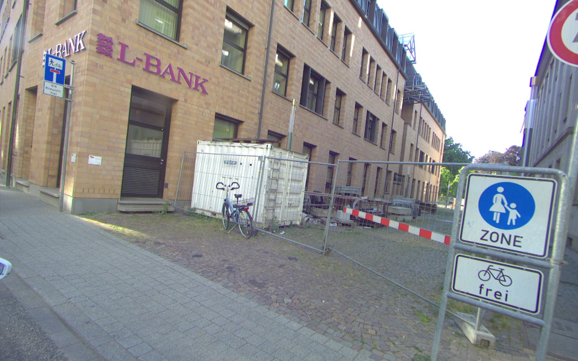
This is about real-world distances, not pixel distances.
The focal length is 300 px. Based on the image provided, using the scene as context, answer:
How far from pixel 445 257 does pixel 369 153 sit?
1679 centimetres

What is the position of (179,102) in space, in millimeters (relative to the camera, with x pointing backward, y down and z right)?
(-9615, -2675, -3590)

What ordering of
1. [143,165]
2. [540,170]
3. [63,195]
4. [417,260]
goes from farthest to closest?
[540,170] → [143,165] → [63,195] → [417,260]

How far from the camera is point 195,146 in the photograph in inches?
404

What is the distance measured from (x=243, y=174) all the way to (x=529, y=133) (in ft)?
24.0

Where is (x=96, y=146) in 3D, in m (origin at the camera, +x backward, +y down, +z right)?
(-7.83, -1.06, -5.12)

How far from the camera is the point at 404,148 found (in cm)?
3232

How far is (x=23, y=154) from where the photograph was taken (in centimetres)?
1094

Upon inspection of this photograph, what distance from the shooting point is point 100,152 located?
793 centimetres

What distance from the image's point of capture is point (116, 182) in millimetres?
8366

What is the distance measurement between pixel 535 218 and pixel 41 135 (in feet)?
40.0

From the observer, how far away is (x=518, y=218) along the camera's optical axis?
2367 mm

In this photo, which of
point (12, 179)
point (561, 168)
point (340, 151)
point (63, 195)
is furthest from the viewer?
point (340, 151)

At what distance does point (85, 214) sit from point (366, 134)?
770 inches

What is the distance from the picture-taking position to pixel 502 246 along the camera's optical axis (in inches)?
94.3

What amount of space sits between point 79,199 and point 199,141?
366 cm

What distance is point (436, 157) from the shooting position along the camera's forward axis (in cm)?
4837

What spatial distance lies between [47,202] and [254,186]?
611cm

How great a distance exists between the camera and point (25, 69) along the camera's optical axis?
1097 centimetres

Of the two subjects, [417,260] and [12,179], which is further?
[12,179]

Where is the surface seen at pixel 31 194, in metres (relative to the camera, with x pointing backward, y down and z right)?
(-9.72, 0.19, -8.47)

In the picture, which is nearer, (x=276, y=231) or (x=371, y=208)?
(x=276, y=231)

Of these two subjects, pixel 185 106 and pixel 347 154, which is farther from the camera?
pixel 347 154
